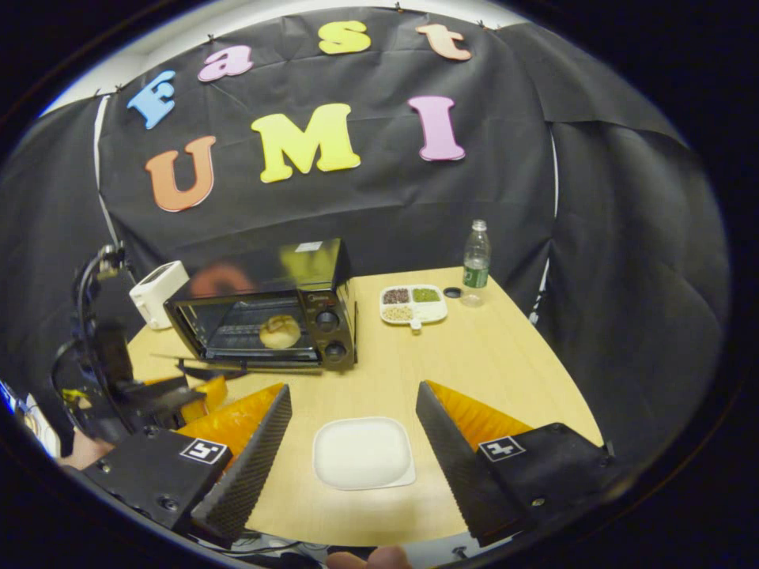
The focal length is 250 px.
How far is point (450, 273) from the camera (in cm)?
70.0
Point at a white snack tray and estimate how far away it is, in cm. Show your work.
Position in the image: (428, 310)
Endpoints: (379, 309), (446, 305)
Apparent span = √((446 − 379)² + (309 − 305)²) = 67 px
True span ≈ 15.6 cm
Distance = focal length × true span / apparent span = 250 × 15.6 / 67 = 58.2 cm
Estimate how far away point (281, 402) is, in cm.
12.5
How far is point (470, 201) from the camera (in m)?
0.801
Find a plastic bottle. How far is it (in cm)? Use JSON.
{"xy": [477, 246], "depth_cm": 50.3}
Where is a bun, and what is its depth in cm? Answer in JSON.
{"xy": [280, 334], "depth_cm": 45.5}
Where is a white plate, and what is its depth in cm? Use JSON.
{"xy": [364, 461], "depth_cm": 27.9}
